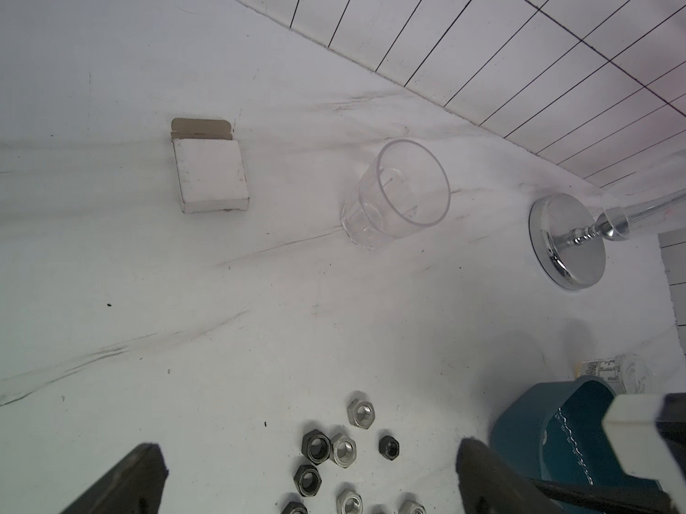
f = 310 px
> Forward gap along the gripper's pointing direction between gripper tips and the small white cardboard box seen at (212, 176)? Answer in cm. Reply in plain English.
Moving straight along its axis, the tool tip reaches the level of the small white cardboard box seen at (212, 176) after 23.5 cm.
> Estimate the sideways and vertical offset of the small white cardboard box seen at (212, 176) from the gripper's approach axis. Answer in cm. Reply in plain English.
The alignment correction needed for the small white cardboard box seen at (212, 176) in the gripper frame is 7.8 cm to the left and 3.6 cm up.
